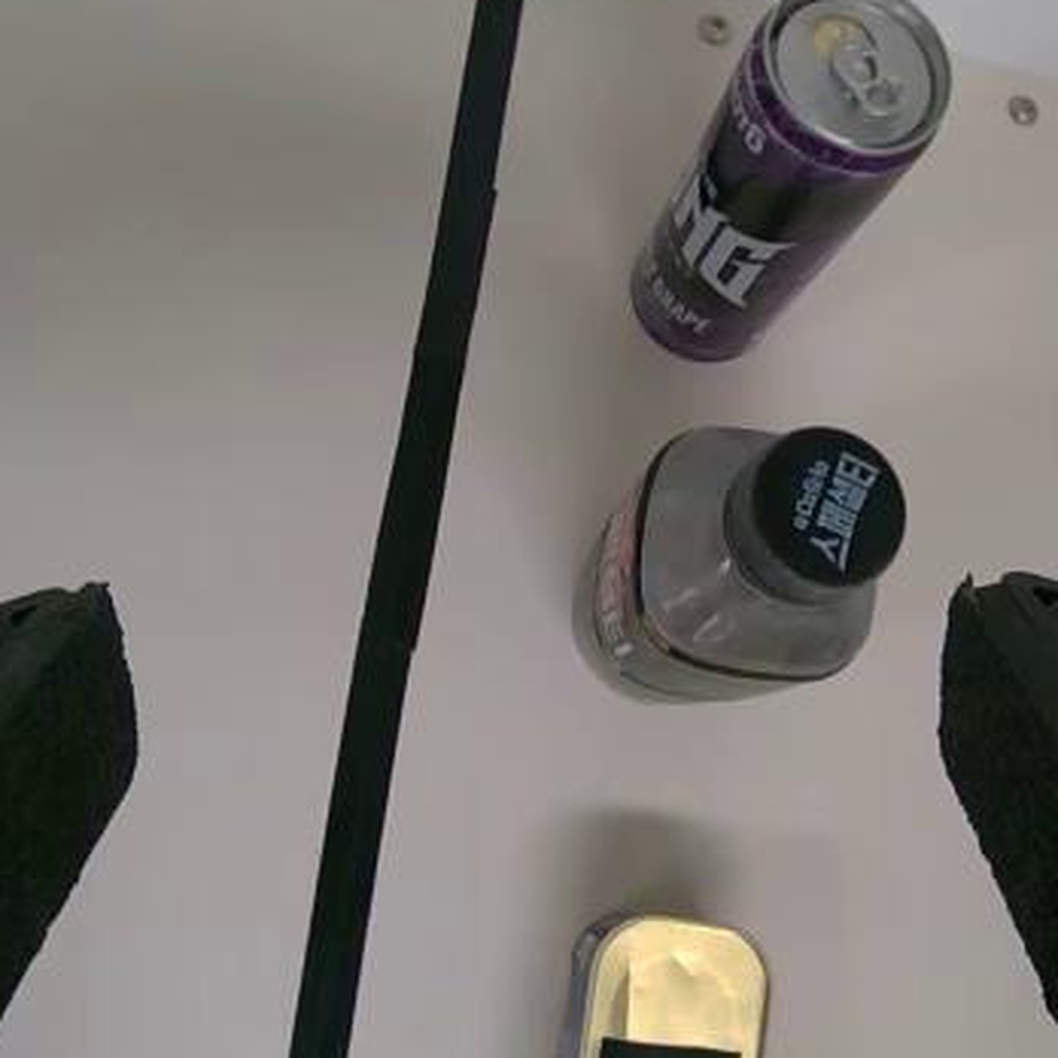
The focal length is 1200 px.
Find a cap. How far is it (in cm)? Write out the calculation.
Pixel: (819, 506)
Endpoints: (728, 515), (904, 515)
Size in pixels = 904 − 728 = 176 px
True size ≈ 4.1 cm
Distance from the camera = focal length × true size / size in pixels = 1200 × 4.1 / 176 = 28.0 cm
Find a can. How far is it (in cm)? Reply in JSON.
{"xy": [840, 89], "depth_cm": 31.8}
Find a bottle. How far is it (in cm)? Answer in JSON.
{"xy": [737, 560], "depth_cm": 27.9}
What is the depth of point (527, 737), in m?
0.411
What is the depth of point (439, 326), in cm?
43.8
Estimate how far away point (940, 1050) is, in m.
0.417
